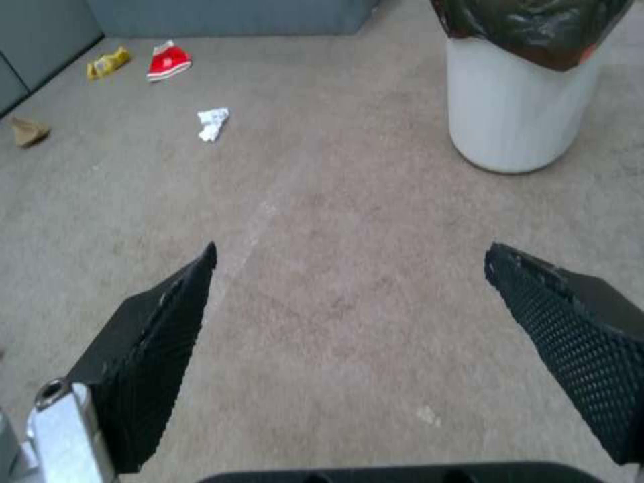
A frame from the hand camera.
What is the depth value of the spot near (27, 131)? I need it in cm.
Approximately 118.0 cm.
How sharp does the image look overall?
The image is somewhat soft and grainy, without crisp fine detail.
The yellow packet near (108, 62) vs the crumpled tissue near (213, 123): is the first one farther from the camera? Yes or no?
Yes.
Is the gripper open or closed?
Wide open
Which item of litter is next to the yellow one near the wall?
A red and white crumpled item is next to it.
